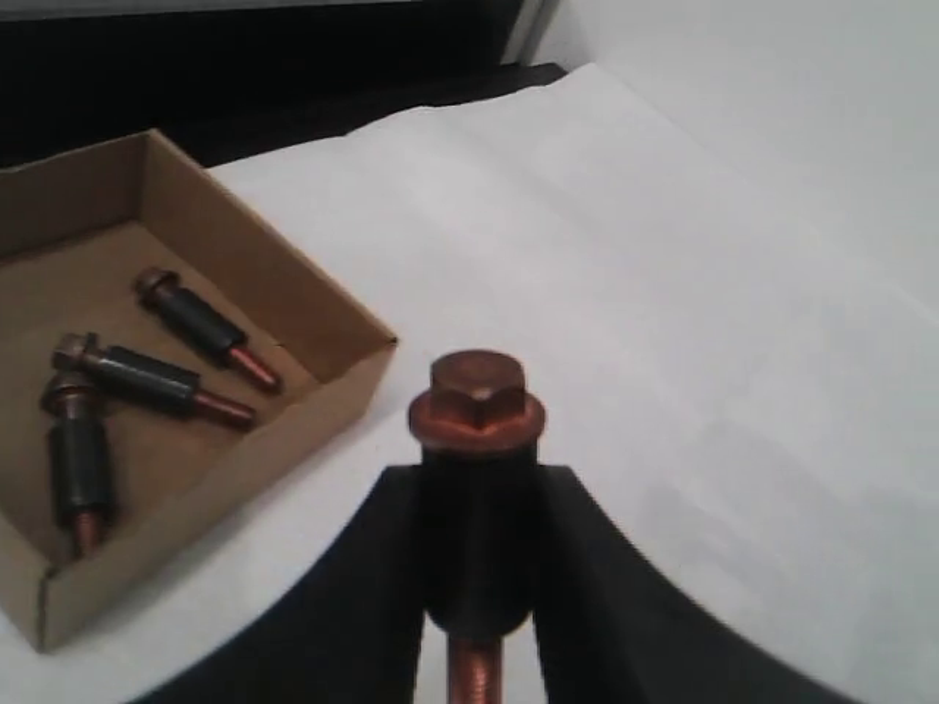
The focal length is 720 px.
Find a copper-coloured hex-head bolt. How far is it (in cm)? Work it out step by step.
Pixel: (477, 409)
Edges: (413, 403), (539, 403)
Span in pixels = 539 − 413 = 126 px
True span ≈ 1.9 cm
Depth = focal length × true span ÷ span in pixels = 720 × 1.9 ÷ 126 = 10.9 cm
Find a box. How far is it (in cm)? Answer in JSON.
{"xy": [99, 213], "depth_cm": 32.4}
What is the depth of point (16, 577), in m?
0.196
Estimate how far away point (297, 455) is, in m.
0.275
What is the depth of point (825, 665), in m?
0.317
